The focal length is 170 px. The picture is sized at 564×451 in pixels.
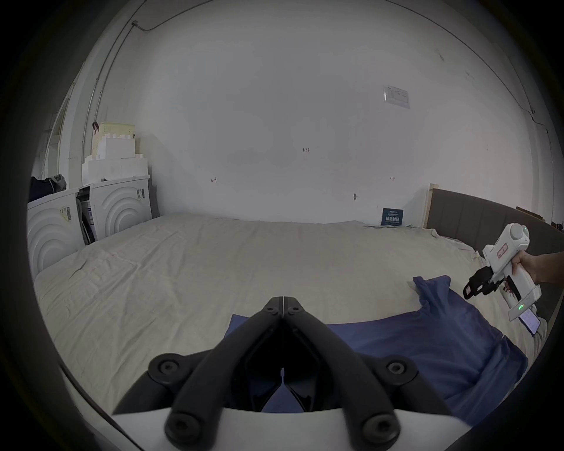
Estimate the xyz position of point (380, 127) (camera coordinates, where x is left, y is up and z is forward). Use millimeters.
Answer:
(-654, 660, 864)

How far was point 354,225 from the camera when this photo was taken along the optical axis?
3.181 ft

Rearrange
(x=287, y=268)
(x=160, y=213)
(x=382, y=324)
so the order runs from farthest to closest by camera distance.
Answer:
(x=160, y=213) → (x=287, y=268) → (x=382, y=324)

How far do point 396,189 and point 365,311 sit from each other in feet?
3.259

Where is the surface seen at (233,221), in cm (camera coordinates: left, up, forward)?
(30.4, 2.8, 99.5)

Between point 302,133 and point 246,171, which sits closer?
point 302,133

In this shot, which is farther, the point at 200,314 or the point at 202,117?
the point at 202,117

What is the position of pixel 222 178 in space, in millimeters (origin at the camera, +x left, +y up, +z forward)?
(424, 335, 1091)

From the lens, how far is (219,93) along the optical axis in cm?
90.3

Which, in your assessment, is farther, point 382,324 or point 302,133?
point 302,133

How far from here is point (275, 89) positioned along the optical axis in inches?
34.28

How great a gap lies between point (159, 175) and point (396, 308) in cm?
169.5

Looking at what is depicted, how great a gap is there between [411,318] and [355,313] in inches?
5.44

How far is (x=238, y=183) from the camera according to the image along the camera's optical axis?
3.575 feet

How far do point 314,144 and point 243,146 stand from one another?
467mm

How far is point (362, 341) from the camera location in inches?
9.37

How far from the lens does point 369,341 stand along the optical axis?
236 mm

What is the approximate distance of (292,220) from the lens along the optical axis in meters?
1.117

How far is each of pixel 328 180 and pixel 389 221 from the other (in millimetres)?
538

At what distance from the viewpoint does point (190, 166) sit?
1.091 m

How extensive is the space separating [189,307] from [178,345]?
106 millimetres

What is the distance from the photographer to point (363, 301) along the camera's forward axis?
34.9 centimetres

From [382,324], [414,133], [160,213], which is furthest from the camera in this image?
[160,213]
